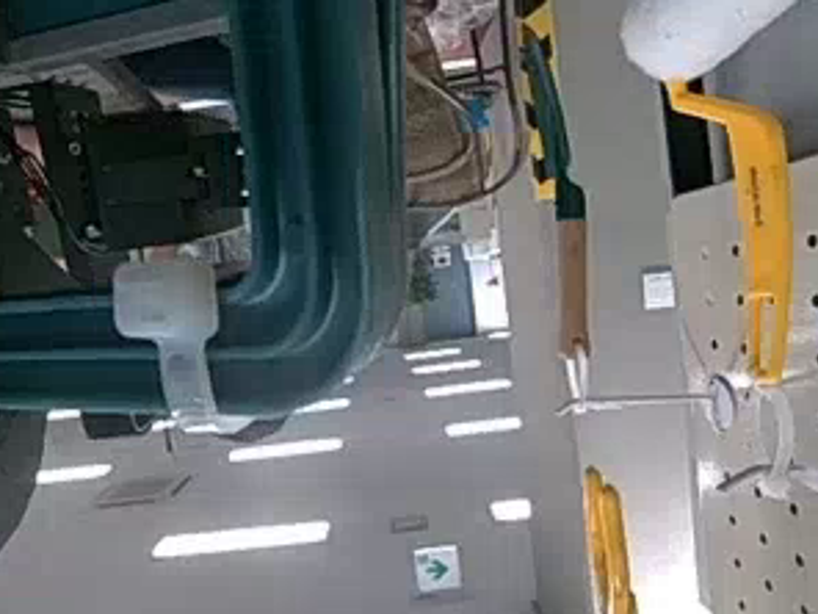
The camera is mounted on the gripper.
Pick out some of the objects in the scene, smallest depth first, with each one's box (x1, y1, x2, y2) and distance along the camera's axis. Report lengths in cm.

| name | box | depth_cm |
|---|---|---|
| yellow handled tool | [666, 80, 793, 384] | 19.9 |
| green tool wooden handle | [555, 218, 591, 357] | 37.4 |

